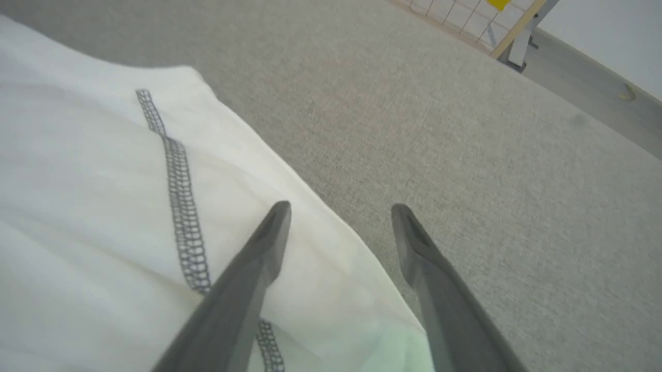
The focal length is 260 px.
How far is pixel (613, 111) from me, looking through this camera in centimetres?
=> ~71.9 centimetres
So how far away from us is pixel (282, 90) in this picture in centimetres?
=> ~16.3 centimetres
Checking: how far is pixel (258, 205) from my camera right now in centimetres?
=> ~12.1 centimetres
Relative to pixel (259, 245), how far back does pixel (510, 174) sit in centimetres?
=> ~8.4 centimetres
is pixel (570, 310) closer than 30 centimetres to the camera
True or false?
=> True
